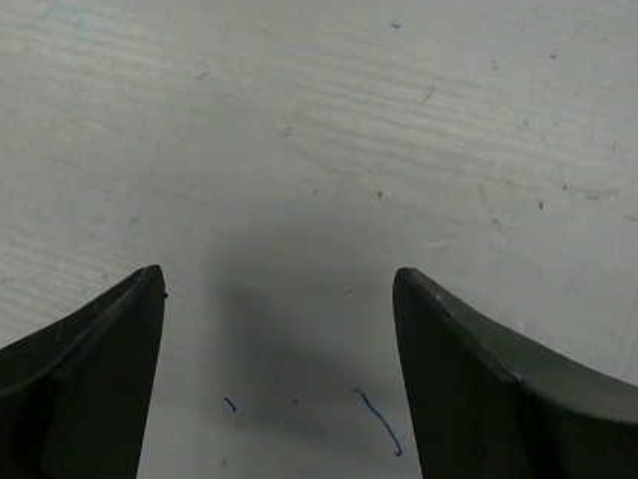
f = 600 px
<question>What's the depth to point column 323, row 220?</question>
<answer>175 millimetres.</answer>
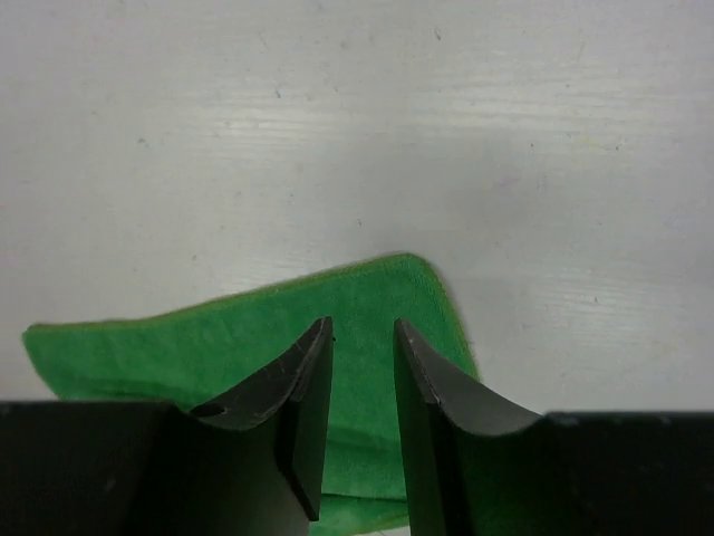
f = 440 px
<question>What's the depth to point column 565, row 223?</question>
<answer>205 millimetres.</answer>
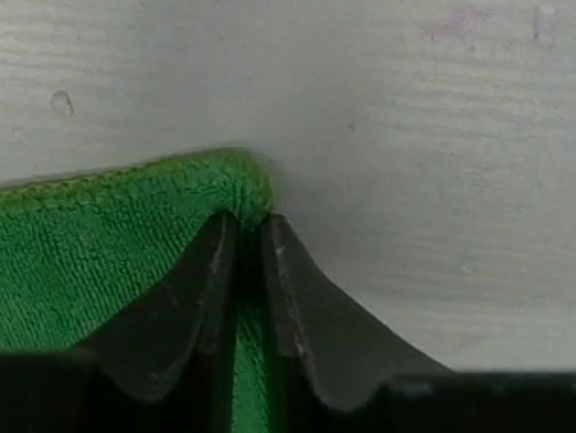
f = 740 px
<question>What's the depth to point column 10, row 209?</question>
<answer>149 millimetres.</answer>
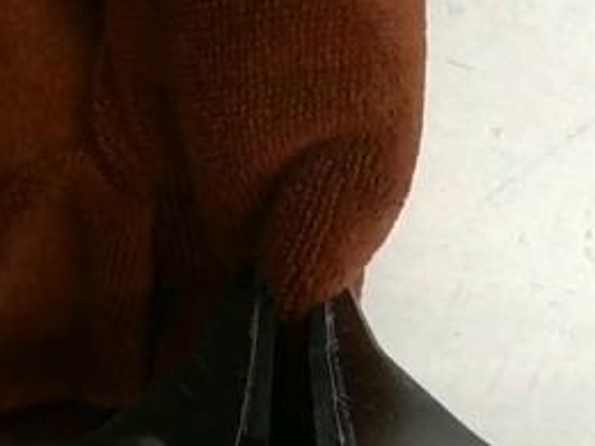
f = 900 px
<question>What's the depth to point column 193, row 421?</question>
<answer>87 millimetres.</answer>
